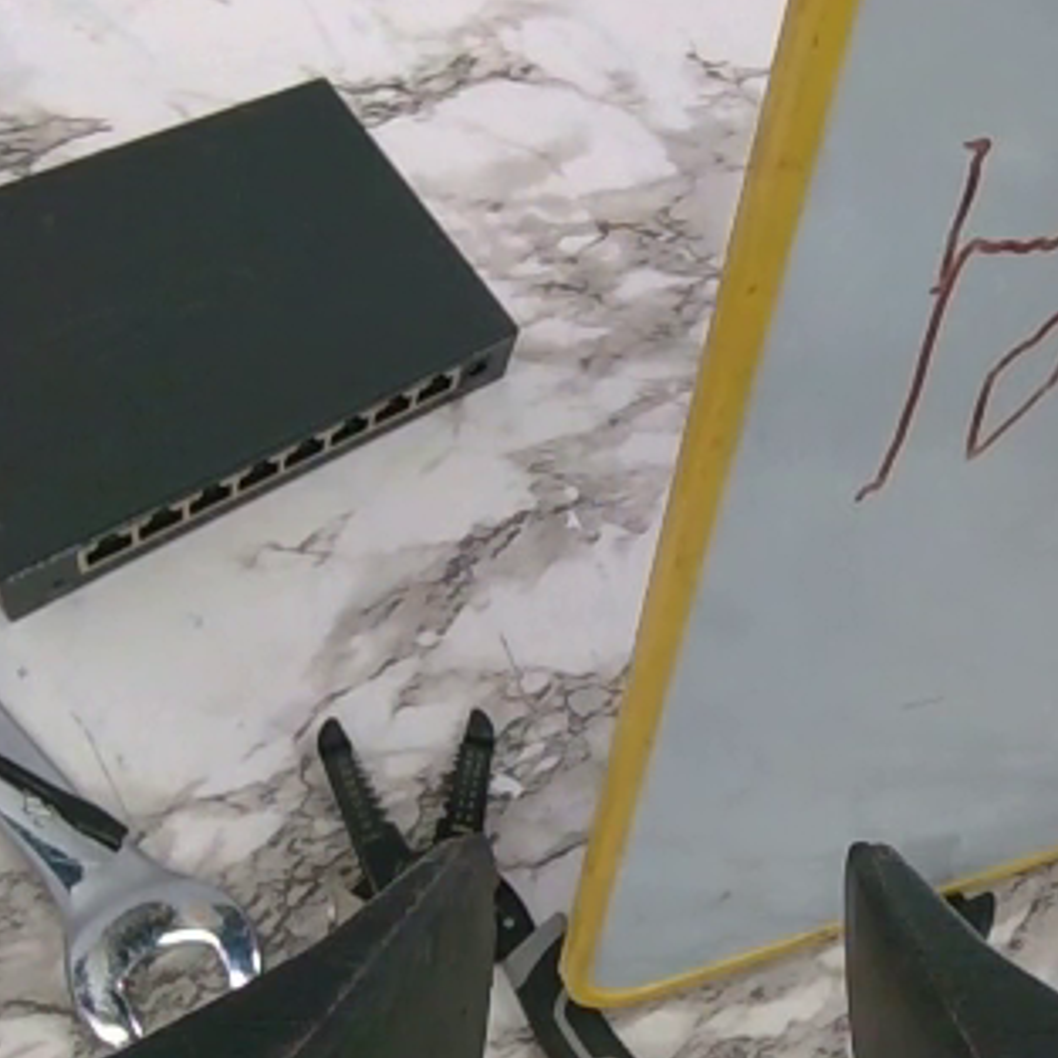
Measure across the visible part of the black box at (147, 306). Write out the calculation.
Actual span ≈ 10.4 cm
Edges: (77, 164), (242, 497)
Apparent span = √((242 - 77)² + (497 - 164)²) = 372 px
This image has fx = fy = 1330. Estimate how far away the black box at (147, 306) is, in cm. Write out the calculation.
Depth = focal length · actual span / apparent span = 1330 · 10.4 / 372 = 37.2 cm
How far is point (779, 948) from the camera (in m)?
0.355
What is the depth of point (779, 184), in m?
0.149
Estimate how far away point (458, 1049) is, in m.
0.129
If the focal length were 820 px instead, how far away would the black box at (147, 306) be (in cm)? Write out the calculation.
Depth = focal length · actual span / apparent span = 820 · 10.4 / 372 = 22.9 cm
